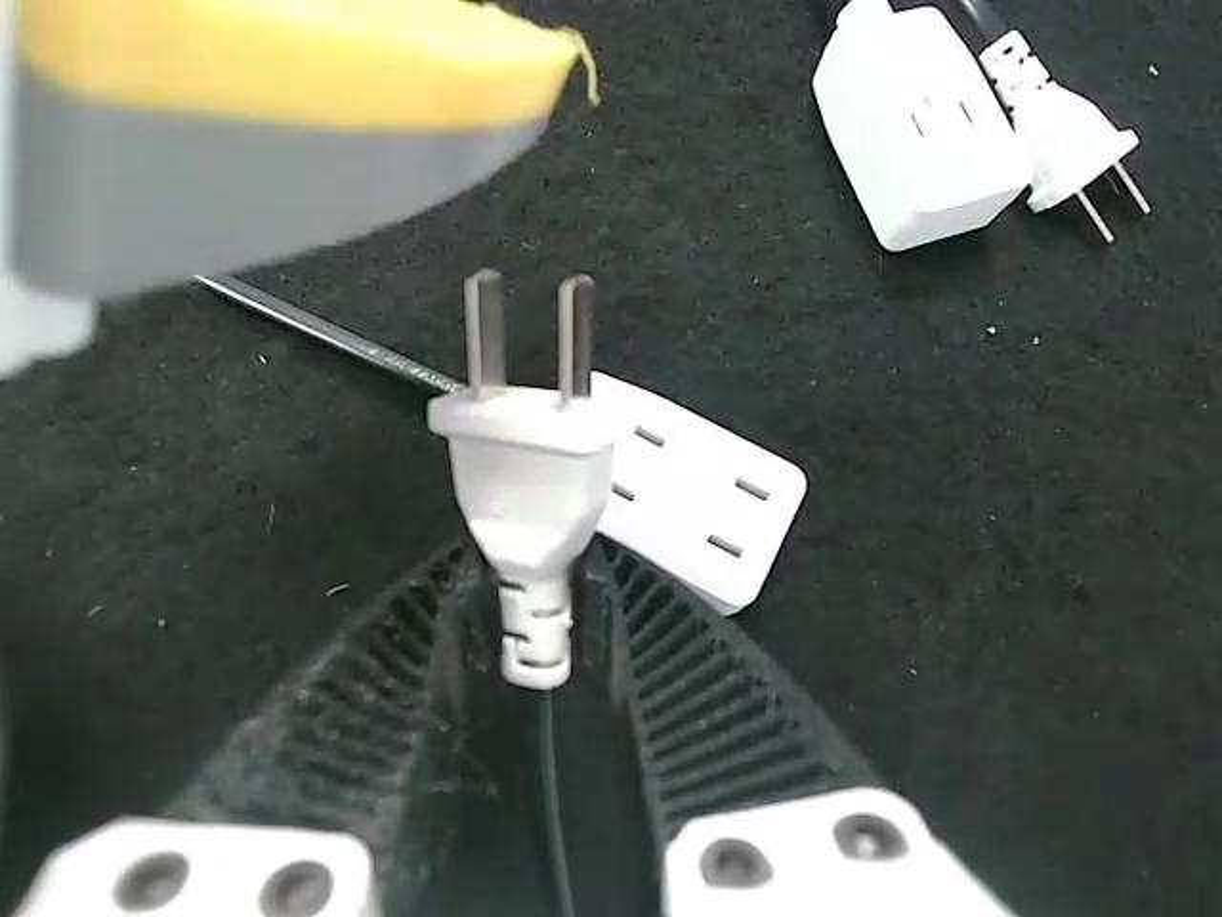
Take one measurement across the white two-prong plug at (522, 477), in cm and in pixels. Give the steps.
Real size ~ 2.2 cm
Edges: (455, 491), (611, 460)
Size in the image = sqrt((611 - 455)**2 + (491 - 460)**2) = 159 px
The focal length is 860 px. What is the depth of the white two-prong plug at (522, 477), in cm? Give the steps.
Distance = focal length * real size / size in the image = 860 * 2.2 / 159 = 11.9 cm
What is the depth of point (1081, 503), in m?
0.180
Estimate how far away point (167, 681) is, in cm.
16.1
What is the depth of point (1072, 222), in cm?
19.6
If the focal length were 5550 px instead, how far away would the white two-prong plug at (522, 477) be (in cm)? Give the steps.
Distance = focal length * real size / size in the image = 5550 * 2.2 / 159 = 76.8 cm
